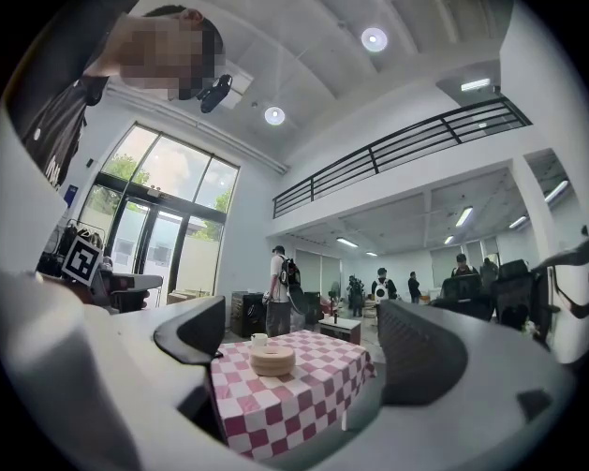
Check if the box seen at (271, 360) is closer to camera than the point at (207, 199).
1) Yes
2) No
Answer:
1
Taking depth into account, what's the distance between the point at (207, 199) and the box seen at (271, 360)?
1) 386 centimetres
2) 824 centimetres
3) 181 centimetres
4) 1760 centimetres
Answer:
1
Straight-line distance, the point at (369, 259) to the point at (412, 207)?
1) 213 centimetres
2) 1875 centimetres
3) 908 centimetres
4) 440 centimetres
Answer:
4
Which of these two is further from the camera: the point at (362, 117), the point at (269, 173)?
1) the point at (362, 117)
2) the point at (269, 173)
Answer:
2
